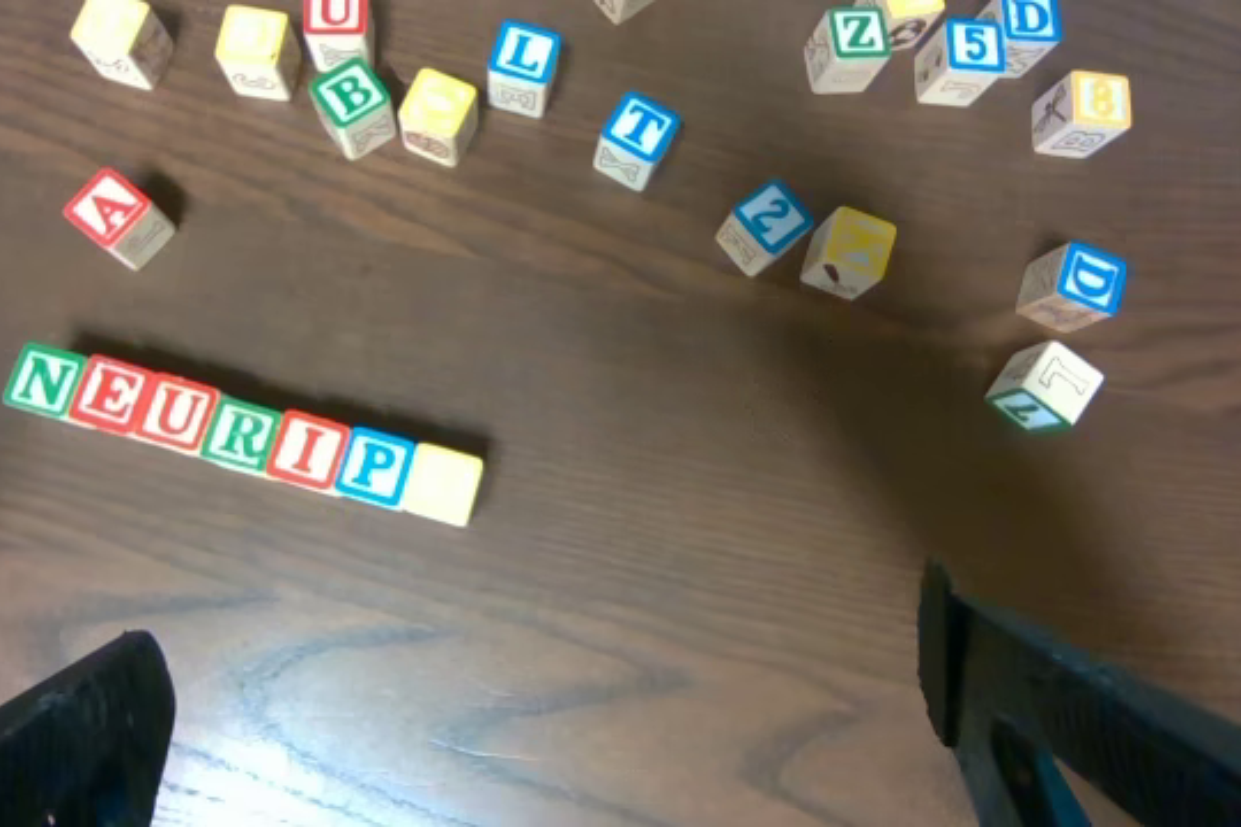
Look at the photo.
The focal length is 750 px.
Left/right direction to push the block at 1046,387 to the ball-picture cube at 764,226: left.
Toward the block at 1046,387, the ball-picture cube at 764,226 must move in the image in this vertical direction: down.
